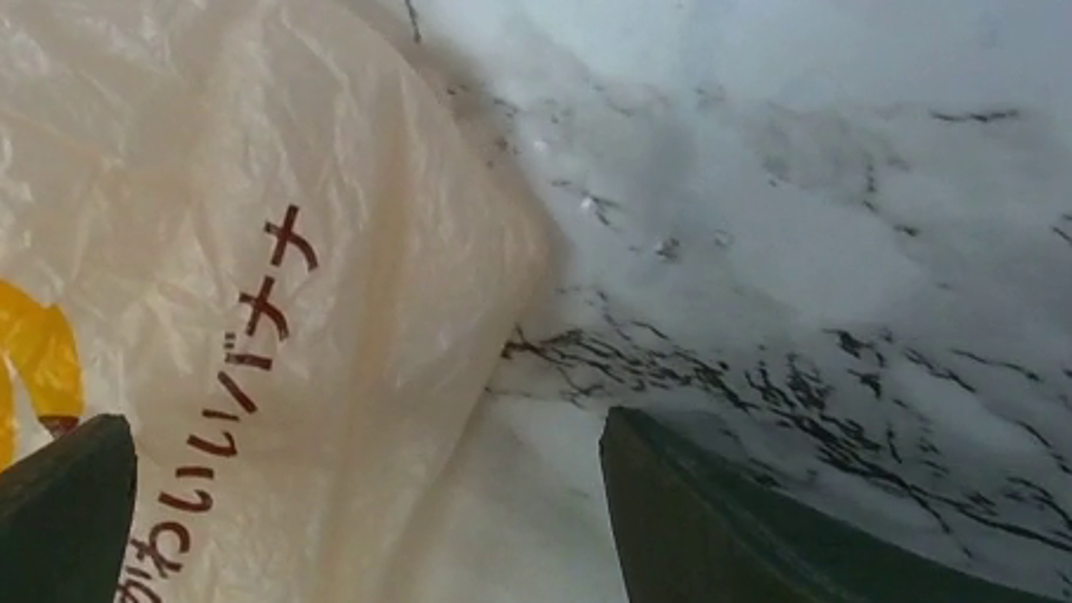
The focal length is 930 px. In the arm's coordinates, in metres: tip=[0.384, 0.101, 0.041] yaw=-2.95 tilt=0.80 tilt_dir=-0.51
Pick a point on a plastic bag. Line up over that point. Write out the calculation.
Plastic bag: pixel (34, 178)
Spot straight below the gripper: (368, 430)
Offset right in the image ≈ -0.063 m
Offset up in the image ≈ 0.035 m
Image right, in the arm's axes = (cos(yaw), sin(yaw)) = (cos(-2.95), sin(-2.95)) = (-0.982, -0.190)
Image up, in the arm's axes = (-sin(yaw), cos(yaw)) = (0.190, -0.982)
Move = offset right × image right + offset up × image up = -0.063 × (-0.982, -0.190) + 0.035 × (0.190, -0.982) = (0.069, -0.022) m
Goal = tip + move = (0.384, 0.101) + (0.069, -0.022) = (0.453, 0.079) m
Length of the move = √(0.069² + (-0.022)²) = 0.072 m
Lined up before moving (within 0.02 m)? 0.072 ≥ 0.02, so no
